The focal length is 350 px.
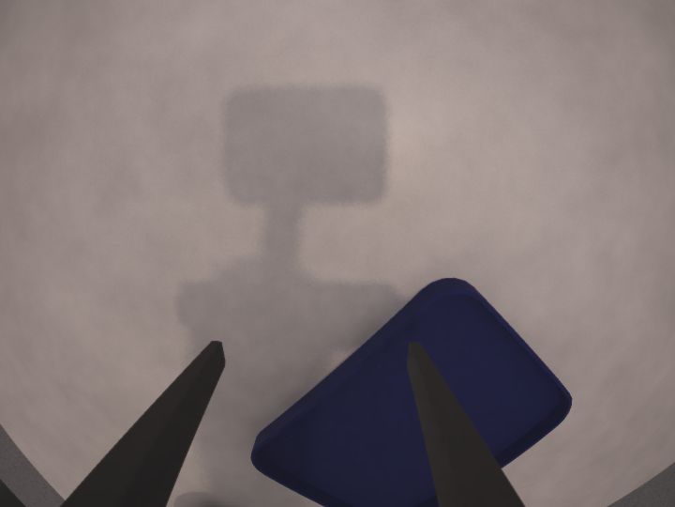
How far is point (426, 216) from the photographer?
0.14m

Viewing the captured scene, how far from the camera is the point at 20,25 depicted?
0.371 ft

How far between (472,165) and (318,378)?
0.393 feet

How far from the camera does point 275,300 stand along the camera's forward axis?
15.2cm

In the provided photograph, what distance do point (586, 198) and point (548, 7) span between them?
0.296ft

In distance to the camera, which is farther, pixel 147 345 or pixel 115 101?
pixel 147 345

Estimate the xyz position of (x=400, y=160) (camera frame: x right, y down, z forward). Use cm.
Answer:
(2.5, -3.7, 13.3)

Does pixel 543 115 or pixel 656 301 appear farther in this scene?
pixel 656 301

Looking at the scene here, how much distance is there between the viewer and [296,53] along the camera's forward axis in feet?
0.40

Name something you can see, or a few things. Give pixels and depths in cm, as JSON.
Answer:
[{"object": "tray", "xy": [380, 411], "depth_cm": 16.4}]

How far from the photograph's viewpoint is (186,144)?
0.13 metres

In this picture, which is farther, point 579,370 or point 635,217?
point 579,370

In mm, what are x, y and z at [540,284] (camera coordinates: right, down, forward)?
(95, 15, 146)

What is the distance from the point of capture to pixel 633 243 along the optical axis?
138 millimetres

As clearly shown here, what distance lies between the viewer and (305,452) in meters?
0.17

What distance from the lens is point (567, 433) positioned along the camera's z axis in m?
0.17

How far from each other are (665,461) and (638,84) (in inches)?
13.60

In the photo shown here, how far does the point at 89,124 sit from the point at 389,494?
10.57 inches
